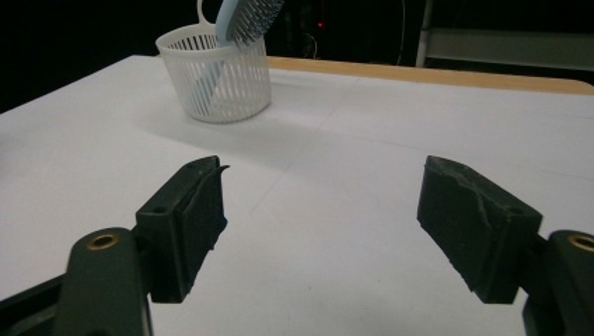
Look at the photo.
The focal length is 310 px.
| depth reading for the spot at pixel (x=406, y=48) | 1.623 meters |
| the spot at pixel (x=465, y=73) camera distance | 0.459 meters |
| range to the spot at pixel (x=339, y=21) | 1.834 meters |
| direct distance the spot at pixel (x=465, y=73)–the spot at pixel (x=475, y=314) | 0.394 meters |
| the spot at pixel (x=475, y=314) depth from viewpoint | 0.177 meters |
